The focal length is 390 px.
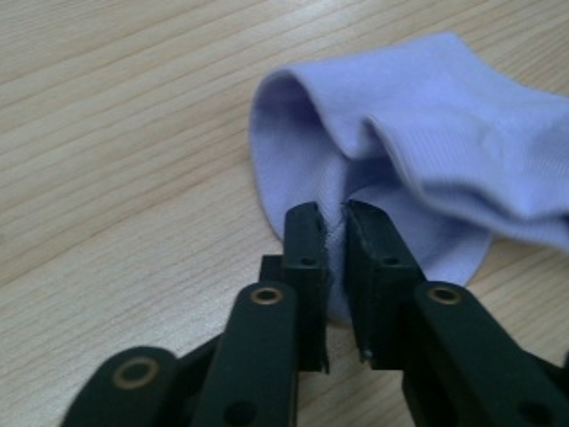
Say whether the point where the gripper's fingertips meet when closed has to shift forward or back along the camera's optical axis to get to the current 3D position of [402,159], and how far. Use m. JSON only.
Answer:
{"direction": "back", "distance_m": 0.035}

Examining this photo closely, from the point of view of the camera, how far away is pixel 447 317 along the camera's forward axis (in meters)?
0.063

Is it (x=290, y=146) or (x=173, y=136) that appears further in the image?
(x=173, y=136)

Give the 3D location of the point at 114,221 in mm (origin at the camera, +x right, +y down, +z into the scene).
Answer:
(-51, 2, 116)

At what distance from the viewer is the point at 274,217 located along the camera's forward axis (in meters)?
0.104

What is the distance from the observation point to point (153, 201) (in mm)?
119

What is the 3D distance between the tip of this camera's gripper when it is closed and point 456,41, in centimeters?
7.2

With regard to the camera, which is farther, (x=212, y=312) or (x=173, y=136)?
(x=173, y=136)

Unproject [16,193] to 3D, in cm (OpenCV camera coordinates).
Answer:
(-8.3, -0.6, 12.0)

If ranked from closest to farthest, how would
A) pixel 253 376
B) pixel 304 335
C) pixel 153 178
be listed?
pixel 253 376, pixel 304 335, pixel 153 178

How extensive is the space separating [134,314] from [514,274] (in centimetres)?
10.8

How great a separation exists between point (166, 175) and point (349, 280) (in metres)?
0.068

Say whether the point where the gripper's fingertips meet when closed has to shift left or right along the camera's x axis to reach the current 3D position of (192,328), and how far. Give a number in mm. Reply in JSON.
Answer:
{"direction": "left", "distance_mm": 37}

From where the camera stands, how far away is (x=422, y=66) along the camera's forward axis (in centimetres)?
10.0

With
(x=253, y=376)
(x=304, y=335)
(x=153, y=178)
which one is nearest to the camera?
(x=253, y=376)

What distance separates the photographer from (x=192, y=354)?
6.9 centimetres

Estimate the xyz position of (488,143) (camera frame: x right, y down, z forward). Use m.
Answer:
(0.048, -0.017, 0.089)

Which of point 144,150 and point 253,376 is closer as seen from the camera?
point 253,376

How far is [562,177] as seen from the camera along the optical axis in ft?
0.286

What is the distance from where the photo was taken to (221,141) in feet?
0.420

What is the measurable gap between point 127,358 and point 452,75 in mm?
103

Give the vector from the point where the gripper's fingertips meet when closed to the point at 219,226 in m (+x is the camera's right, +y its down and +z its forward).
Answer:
(-0.032, -0.002, 0.003)

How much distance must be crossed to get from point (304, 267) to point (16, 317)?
0.277ft

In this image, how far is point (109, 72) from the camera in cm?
14.0

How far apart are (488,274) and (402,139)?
5.4cm

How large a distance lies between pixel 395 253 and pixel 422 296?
0.033 ft

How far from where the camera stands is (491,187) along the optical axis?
0.266 ft
